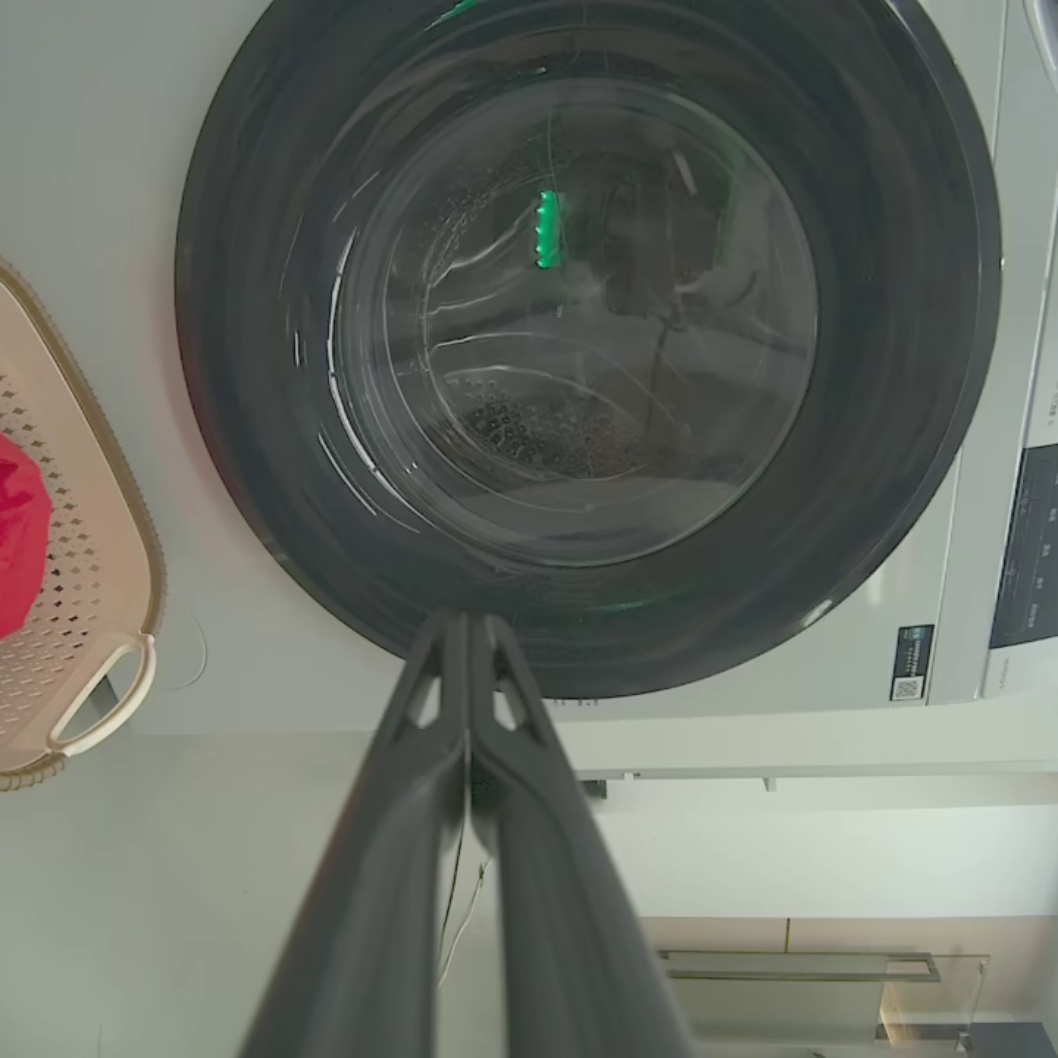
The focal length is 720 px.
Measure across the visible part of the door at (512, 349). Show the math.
Physical size ≈ 40.8 cm
Endpoints: (180, 349), (989, 349)
Size in the image = 989 - 180 = 809 px
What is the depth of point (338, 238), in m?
0.383
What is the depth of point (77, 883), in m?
0.537
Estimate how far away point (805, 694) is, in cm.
43.5
